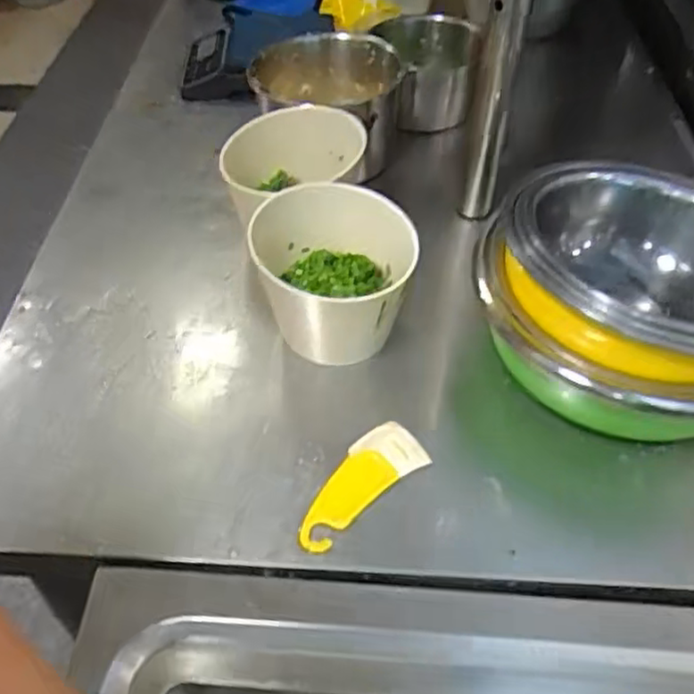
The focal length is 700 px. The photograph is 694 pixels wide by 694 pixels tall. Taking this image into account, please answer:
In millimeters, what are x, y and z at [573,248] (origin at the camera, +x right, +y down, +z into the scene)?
(199, -87, 633)

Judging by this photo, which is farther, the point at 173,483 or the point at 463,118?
the point at 463,118

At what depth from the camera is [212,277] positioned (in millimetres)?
709

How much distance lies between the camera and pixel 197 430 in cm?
58.4

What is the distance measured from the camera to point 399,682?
18.70 inches

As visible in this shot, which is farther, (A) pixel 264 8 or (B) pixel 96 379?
(A) pixel 264 8

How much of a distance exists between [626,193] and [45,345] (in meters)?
0.549

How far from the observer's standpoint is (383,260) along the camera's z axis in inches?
26.14

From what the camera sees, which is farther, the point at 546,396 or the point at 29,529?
the point at 546,396

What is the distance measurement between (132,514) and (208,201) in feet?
1.258

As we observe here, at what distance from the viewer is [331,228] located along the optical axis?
2.138 ft

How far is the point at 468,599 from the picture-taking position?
1.659 ft

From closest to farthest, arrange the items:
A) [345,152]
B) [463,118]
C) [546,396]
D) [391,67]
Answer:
[546,396] → [345,152] → [391,67] → [463,118]

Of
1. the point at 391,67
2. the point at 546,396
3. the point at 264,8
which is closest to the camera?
the point at 546,396

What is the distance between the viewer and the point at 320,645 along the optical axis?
487 mm

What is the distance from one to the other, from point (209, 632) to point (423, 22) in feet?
2.599

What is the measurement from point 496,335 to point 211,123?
1.707ft

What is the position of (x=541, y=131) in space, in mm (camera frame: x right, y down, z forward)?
(338, -376, 1245)

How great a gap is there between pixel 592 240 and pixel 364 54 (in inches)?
14.27

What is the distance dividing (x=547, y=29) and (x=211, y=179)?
646 mm

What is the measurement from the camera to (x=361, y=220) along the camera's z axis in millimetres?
644

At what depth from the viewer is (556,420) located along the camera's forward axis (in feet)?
1.968

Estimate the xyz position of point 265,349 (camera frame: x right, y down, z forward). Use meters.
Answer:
(-0.077, 0.002, 0.651)
